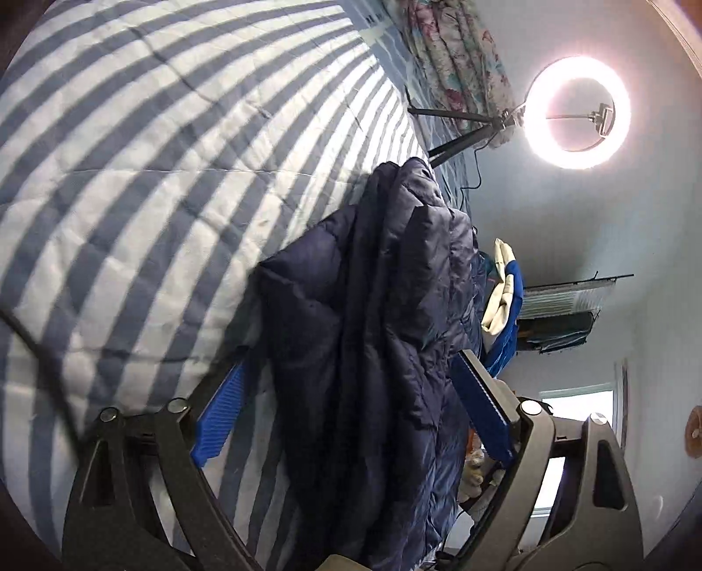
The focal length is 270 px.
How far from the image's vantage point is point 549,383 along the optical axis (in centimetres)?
256.4

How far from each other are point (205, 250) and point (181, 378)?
0.176 feet

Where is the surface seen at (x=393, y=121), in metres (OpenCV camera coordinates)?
(0.055, -0.220, 0.332)

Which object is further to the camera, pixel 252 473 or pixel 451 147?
pixel 451 147

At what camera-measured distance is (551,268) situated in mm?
2026

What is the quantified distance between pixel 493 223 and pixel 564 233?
650mm

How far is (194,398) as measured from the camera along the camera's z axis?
0.072 meters

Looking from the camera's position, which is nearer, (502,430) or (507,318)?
(502,430)

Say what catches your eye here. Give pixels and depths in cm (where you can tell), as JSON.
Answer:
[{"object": "folded floral blanket", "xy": [461, 57], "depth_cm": 64.7}, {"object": "navy blue quilted puffer jacket", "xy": [377, 333]}, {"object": "lit white ring light", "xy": [576, 112]}, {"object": "black tripod", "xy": [475, 136], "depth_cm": 42.7}]

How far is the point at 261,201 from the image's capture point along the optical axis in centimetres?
12.8

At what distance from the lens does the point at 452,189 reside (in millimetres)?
723

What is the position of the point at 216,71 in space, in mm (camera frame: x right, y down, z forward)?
(-72, -108, 96)

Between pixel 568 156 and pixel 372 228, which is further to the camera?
pixel 568 156

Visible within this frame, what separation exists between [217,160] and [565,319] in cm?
284.9

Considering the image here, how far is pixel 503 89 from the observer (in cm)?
67.9

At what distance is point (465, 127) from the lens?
2.990 ft

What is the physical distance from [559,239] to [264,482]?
2418mm

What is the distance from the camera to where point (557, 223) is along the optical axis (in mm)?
1620
